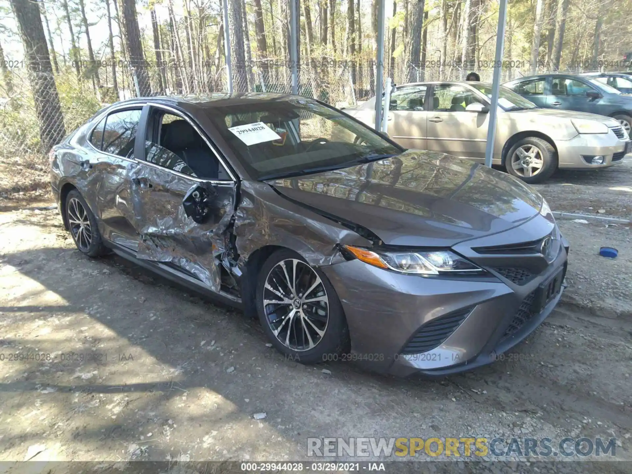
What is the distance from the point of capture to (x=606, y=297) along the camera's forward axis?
12.0ft

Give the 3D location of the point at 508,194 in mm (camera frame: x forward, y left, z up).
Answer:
(3109, -1269, 281)

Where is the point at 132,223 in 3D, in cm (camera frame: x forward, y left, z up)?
(400, 156, 11)

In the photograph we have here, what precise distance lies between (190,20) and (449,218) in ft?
91.5

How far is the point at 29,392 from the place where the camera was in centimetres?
289

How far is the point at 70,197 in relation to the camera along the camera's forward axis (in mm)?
4891

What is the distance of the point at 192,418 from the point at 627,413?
7.65 feet

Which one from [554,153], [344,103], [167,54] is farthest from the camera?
[167,54]

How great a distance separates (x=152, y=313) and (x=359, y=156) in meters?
2.07

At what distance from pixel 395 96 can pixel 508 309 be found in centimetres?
731

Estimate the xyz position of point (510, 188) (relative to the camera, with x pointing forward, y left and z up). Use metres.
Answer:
(3.25, -1.34, 0.33)

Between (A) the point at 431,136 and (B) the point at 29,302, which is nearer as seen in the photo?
(B) the point at 29,302

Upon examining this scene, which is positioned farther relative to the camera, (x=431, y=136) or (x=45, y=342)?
(x=431, y=136)

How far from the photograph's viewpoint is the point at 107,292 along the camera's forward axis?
4.19 m

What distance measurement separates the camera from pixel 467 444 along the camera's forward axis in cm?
232

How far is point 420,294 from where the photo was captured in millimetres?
2393

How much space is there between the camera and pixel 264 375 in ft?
9.63

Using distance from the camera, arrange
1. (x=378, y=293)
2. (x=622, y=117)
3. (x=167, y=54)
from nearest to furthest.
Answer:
(x=378, y=293) < (x=622, y=117) < (x=167, y=54)

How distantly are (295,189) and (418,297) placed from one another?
1.07 meters

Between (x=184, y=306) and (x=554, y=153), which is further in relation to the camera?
(x=554, y=153)

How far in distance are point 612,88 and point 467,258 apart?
11.3 meters

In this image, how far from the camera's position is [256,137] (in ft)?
11.5

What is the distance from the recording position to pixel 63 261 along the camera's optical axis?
192 inches
